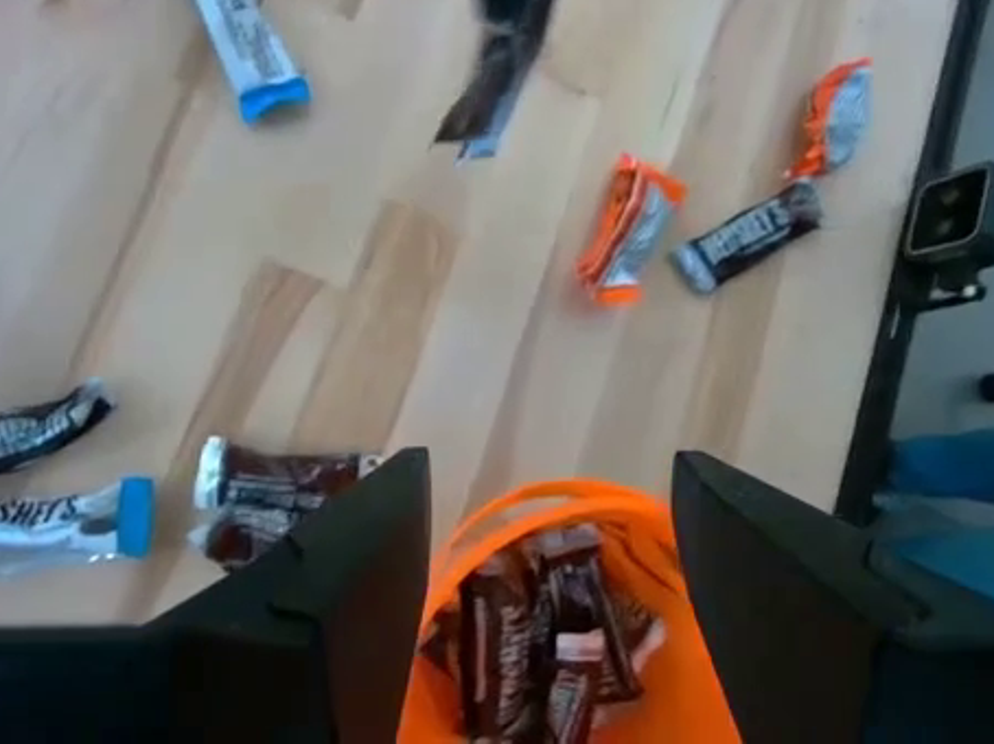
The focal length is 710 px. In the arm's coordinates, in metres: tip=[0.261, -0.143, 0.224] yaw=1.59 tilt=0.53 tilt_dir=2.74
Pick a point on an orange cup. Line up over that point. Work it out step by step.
Orange cup: at (686, 668)
Going straight down, the gripper lands at: (400, 460)
Gap right in the picture ≈ 0.116 m
Gap up in the picture ≈ -0.087 m
Picture right, in the arm's axes = (cos(yaw), sin(yaw)) = (cos(1.59), sin(1.59)) = (-0.019, 1.000)
Picture up, in the arm's axes = (-sin(yaw), cos(yaw)) = (-1.000, -0.019)
Move = gap right × picture right + gap up × picture up = 0.116 × (-0.019, 1.000) + (-0.087) × (-1.000, -0.019) = (0.085, 0.118) m
Target = tip + move = (0.261, -0.143) + (0.085, 0.118) = (0.346, -0.025) m
Distance to move = √(0.085² + 0.118²) = 0.145 m
Lined up already (within 0.02 m)? 0.145 ≥ 0.02, so no
